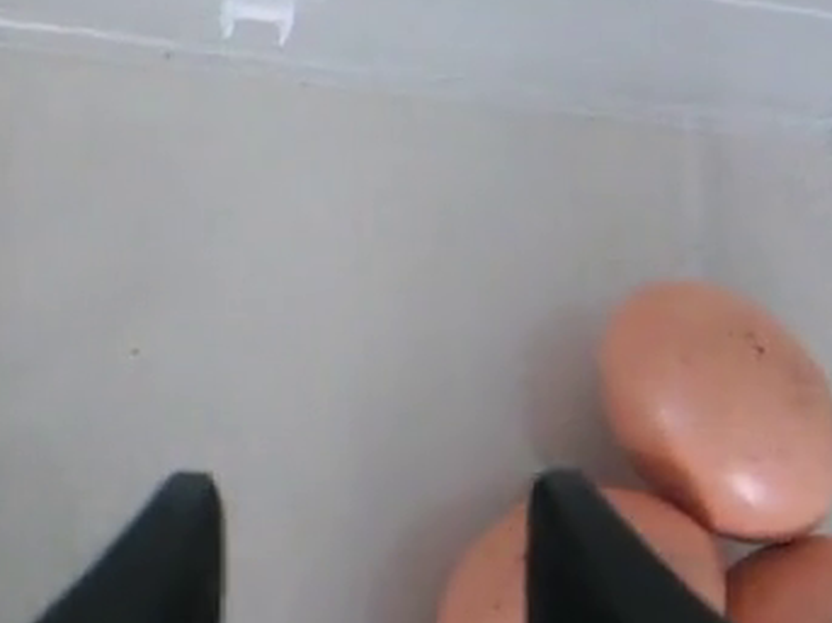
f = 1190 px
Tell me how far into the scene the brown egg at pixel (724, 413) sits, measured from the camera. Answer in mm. 239 millimetres.
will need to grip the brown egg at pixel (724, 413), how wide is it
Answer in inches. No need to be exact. 2 inches.
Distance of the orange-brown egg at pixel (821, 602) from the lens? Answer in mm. 237 millimetres.
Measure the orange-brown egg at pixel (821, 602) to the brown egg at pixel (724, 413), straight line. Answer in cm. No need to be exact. 4 centimetres.
